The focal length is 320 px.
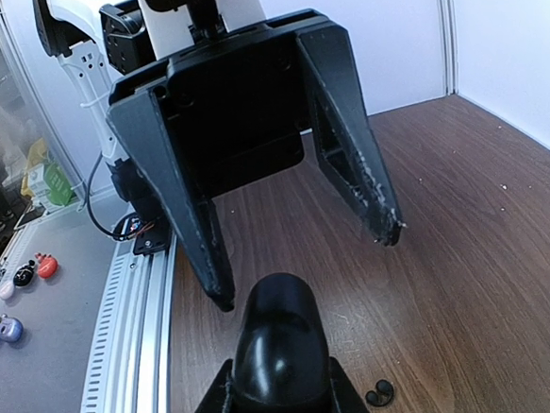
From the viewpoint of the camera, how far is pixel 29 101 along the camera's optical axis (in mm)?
564

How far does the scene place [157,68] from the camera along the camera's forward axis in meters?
0.121

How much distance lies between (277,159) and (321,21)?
0.066 m

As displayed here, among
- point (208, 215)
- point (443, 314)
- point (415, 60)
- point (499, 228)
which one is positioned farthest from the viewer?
point (415, 60)

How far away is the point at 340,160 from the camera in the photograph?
132 mm

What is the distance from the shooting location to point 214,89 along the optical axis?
117 mm

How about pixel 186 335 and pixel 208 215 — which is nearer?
pixel 208 215

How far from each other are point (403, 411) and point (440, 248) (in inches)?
8.29

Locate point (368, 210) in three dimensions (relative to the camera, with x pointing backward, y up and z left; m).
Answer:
(-0.098, -0.001, -0.029)

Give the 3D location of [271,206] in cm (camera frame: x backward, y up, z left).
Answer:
(-52.5, 0.0, 0.6)

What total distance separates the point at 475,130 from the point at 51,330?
862 millimetres

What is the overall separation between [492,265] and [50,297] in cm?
70.0

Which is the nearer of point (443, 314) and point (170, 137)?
point (170, 137)

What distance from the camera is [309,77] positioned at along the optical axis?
0.111 meters

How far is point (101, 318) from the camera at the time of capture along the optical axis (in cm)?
40.9

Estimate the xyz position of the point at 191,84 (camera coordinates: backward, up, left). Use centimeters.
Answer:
(-11.2, 4.6, 3.1)

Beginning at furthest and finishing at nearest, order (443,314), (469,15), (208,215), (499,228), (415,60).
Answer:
(415,60) > (469,15) > (499,228) > (443,314) > (208,215)

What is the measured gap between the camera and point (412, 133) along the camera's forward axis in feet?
1.958

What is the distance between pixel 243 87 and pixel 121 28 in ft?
0.496

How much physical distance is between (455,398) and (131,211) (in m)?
0.640

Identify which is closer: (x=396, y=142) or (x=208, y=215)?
(x=208, y=215)

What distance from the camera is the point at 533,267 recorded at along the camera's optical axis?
29.6cm

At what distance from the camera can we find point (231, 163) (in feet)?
0.471
